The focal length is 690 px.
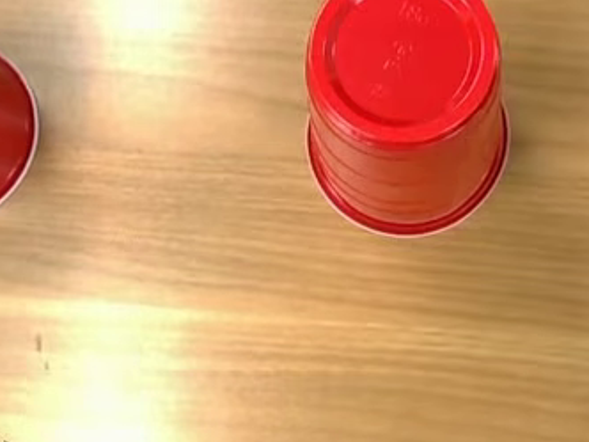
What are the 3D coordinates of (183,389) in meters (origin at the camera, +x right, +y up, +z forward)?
(-0.053, -0.081, 0.335)

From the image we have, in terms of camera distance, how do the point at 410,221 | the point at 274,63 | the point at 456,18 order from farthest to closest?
the point at 274,63
the point at 410,221
the point at 456,18

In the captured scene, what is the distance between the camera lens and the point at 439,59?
0.718 feet

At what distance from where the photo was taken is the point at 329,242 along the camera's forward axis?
13.04 inches

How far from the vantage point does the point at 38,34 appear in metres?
0.37

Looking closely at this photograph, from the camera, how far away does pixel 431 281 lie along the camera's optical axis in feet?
1.05

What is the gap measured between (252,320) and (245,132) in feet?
0.30

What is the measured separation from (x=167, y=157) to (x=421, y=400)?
0.17 m

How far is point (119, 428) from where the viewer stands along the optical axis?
338mm

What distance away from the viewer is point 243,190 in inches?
13.45

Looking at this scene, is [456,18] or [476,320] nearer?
[456,18]

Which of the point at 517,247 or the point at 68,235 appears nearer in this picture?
the point at 517,247

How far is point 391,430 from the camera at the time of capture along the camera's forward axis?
0.32m

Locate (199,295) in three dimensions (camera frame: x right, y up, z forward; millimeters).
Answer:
(-45, -36, 339)

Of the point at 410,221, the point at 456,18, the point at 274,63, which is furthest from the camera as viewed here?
the point at 274,63

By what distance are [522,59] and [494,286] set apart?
0.11m

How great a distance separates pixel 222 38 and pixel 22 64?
107 millimetres

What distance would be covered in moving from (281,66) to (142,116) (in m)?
0.07

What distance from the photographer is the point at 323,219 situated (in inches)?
13.10

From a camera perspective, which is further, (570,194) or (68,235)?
(68,235)

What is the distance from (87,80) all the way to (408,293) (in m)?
0.20

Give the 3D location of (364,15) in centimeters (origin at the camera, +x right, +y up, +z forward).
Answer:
(2.3, 6.7, 22.4)

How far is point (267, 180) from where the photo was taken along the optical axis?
0.34 meters
